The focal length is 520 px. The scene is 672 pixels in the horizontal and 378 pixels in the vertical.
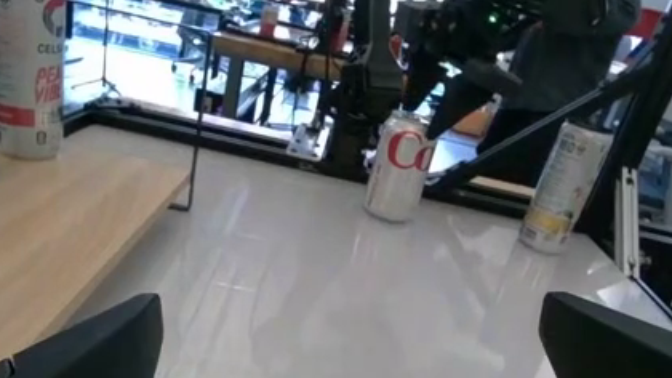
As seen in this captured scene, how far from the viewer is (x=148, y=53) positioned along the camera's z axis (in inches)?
141.00

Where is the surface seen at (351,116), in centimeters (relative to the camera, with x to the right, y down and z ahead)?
(1.9, -9.8, 72.0)

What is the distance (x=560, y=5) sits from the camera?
56.0cm

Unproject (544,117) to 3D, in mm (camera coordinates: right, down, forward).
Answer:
(280, -95, 723)

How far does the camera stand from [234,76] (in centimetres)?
200.2

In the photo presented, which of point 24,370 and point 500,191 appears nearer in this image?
point 24,370

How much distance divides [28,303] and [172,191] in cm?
19.8

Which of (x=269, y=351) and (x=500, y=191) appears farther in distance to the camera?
(x=500, y=191)

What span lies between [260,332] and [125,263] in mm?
133

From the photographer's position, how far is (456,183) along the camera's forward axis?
29.43 inches

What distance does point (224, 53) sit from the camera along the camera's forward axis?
1.96 meters

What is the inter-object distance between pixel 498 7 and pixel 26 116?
0.48m

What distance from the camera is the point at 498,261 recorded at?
60.8 centimetres

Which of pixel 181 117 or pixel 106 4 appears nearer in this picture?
pixel 181 117

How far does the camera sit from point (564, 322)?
3.97 inches

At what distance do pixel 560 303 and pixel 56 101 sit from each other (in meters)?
0.47

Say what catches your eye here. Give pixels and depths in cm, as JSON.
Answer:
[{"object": "pale tall can", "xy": [559, 186], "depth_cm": 64.0}]

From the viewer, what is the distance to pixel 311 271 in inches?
19.09
